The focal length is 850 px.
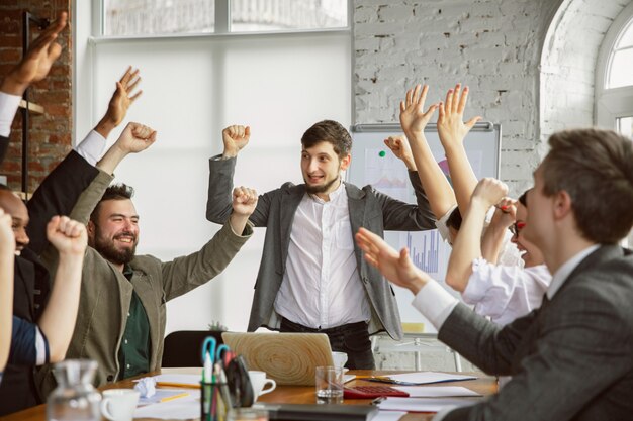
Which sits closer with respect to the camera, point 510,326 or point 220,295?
point 510,326

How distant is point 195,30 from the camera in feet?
18.2

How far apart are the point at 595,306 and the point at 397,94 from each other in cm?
378

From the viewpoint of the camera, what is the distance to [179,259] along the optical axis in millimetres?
3396

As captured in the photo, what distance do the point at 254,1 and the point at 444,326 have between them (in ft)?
13.8

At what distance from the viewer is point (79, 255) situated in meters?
1.70

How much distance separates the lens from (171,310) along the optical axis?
5418 mm

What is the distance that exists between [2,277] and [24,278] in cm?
67

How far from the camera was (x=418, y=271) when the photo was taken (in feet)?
5.62

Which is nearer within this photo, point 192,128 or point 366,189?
point 366,189

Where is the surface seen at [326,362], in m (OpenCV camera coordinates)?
(0.03, 0.43, 2.41)

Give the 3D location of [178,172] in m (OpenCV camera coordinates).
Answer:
(-0.89, -0.25, 5.46)

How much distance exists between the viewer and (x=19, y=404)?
219cm

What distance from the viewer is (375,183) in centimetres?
475

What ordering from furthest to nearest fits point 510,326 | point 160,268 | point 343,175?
1. point 343,175
2. point 160,268
3. point 510,326

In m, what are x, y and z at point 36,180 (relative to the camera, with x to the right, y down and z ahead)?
(-1.77, -0.19, 5.34)

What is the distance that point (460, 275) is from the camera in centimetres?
209

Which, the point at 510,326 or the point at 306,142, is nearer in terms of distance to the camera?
the point at 510,326

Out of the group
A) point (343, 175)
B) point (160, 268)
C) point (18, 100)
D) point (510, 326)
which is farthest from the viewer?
point (343, 175)

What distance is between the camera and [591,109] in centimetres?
502

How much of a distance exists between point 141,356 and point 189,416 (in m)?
1.17

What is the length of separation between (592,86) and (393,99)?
1191mm

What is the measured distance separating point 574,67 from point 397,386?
3.20m
